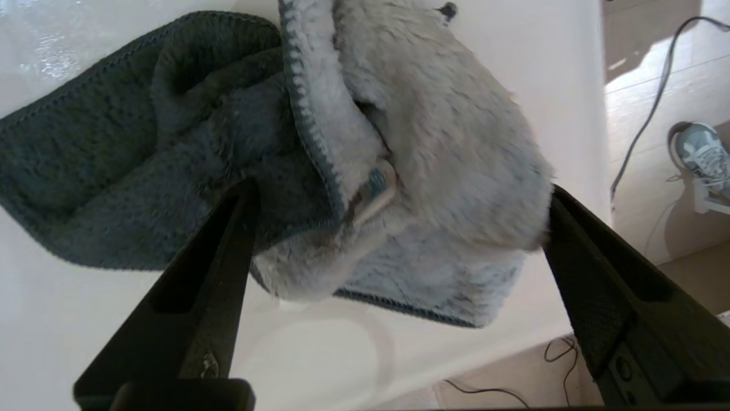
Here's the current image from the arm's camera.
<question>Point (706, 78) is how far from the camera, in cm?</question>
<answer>101.2 centimeters</answer>
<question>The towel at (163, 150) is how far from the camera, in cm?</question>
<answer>13.2 centimeters</answer>
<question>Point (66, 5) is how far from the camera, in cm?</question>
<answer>13.0 centimeters</answer>
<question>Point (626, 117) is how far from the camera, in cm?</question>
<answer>101.5 centimeters</answer>
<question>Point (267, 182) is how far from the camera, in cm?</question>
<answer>12.4 centimeters</answer>
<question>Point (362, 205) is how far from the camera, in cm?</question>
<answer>10.2 centimeters</answer>
